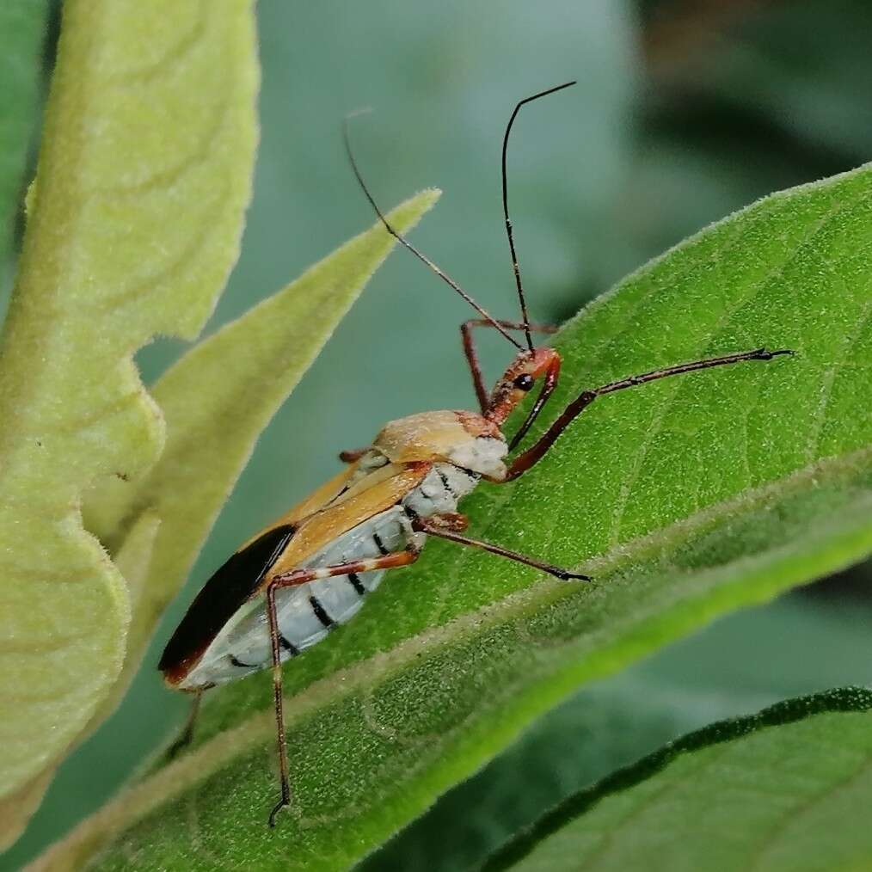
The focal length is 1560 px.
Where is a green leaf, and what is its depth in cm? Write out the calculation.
Pixel: (230, 417)
Opposite edges: (115, 699), (429, 190)
Span in pixels = sqrt((429 - 115)^2 + (699 - 190)^2) = 598 px
Actual span ≈ 1.8 cm
Distance from the camera = focal length * actual span / span in pixels = 1560 * 1.8 / 598 = 4.7 cm
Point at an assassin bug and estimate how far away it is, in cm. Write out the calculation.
Pixel: (378, 511)
Opposite edges: (190, 721), (572, 82)
Span in pixels = sqrt((572 - 190)^2 + (721 - 82)^2) = 744 px
Actual span ≈ 2.9 cm
Distance from the camera = focal length * actual span / span in pixels = 1560 * 2.9 / 744 = 6.1 cm
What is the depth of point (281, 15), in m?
0.078
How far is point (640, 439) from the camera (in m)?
0.048
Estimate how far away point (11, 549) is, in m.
0.042
